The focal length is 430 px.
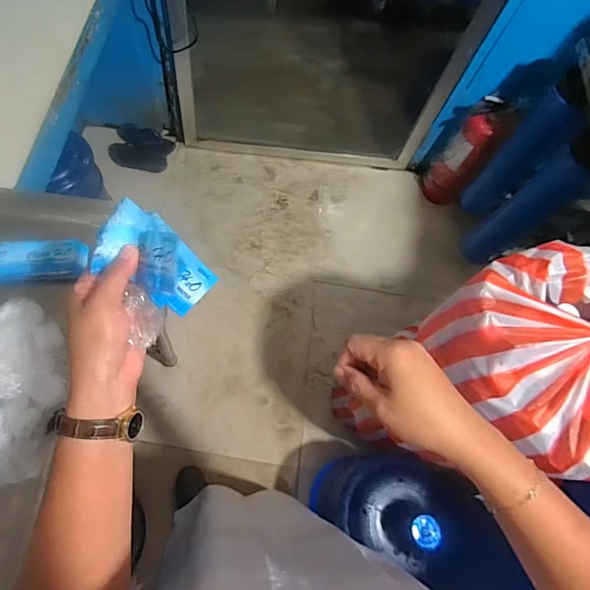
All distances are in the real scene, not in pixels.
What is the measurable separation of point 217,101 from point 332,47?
92.3 centimetres

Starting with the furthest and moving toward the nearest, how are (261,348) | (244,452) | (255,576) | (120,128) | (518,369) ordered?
(120,128), (261,348), (244,452), (518,369), (255,576)

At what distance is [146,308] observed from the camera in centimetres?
34.1

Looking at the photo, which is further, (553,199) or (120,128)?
(120,128)

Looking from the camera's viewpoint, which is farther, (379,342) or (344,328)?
(344,328)

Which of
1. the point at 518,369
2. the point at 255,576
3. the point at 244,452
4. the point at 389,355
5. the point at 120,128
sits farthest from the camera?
the point at 120,128

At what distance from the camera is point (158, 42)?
129.8 cm

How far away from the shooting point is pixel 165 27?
1.196 metres

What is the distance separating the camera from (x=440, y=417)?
1.178ft

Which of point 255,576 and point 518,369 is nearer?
point 255,576

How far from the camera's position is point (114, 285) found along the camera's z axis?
324 millimetres

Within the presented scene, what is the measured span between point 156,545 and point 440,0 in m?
2.492

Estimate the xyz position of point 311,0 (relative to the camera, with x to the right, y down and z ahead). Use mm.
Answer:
(77, -1465, 2035)

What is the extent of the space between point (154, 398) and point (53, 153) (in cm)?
86.9

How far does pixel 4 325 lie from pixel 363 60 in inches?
96.02

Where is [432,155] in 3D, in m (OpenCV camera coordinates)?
(0.505, -0.531, 1.660)

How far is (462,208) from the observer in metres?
1.654

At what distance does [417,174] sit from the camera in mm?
1746

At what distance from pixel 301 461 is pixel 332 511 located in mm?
356

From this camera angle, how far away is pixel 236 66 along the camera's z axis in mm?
1884

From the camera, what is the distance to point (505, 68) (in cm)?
129.0

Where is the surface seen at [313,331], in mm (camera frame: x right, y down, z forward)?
(53, 116, 1519)

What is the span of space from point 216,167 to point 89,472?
1508 millimetres
